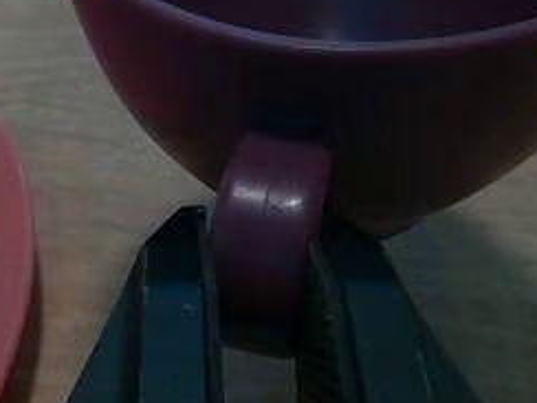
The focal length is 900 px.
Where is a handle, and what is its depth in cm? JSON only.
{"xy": [269, 205], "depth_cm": 9.4}
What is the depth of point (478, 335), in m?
0.169
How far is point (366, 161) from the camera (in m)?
0.103
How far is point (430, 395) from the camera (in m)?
0.074
